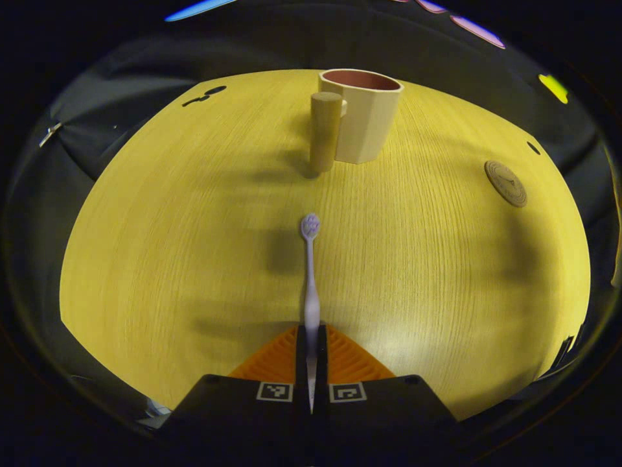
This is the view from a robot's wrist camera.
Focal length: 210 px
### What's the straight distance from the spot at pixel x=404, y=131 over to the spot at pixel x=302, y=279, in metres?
approximately 0.25 m

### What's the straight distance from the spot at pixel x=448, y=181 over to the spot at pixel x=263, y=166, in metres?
approximately 0.21 m

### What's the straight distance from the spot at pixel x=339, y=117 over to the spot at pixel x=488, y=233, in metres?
approximately 0.20 m

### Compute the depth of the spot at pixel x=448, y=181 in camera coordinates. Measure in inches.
approximately 8 in

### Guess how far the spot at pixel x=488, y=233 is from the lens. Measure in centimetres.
approximately 17 cm

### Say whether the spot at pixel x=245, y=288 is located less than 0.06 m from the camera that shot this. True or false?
false

